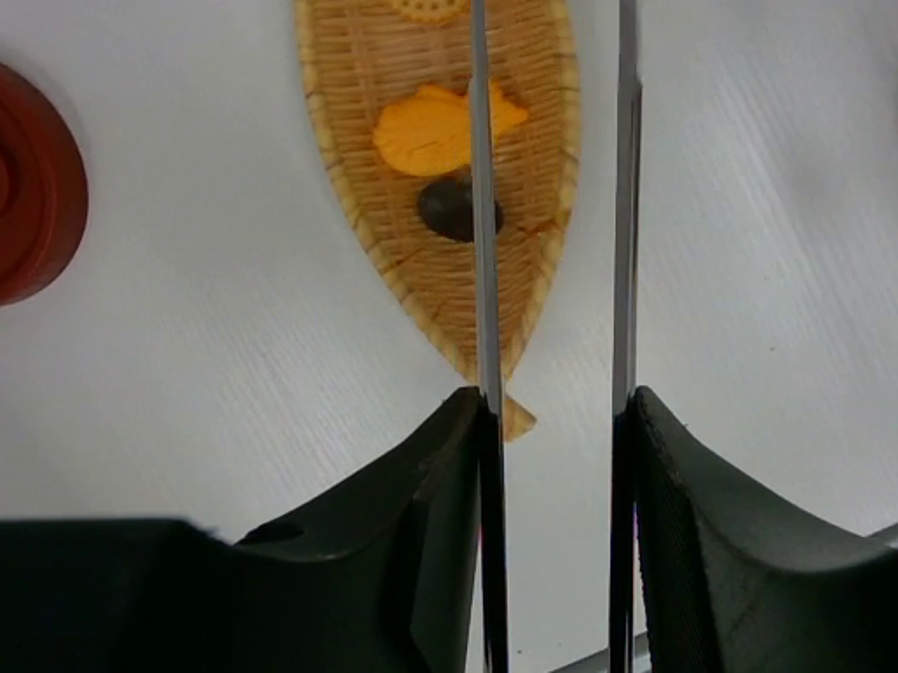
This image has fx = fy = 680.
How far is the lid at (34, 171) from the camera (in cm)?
29.5
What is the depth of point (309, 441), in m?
0.33
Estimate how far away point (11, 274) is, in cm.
29.4
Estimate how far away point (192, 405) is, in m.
0.33
